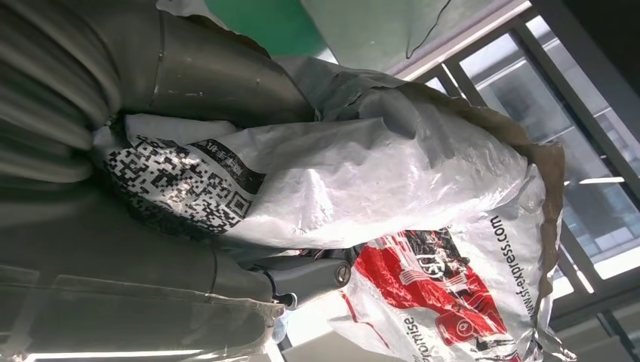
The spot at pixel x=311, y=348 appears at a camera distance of two hundred eighty-five centimetres.
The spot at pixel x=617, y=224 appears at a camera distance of two hundred thirty-two centimetres.
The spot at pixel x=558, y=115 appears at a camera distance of two hundred forty-eight centimetres.
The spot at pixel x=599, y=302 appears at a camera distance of two hundred twenty-eight centimetres.
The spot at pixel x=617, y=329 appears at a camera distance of two hundred twenty-three centimetres.
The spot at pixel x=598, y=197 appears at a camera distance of two hundred thirty-seven centimetres.
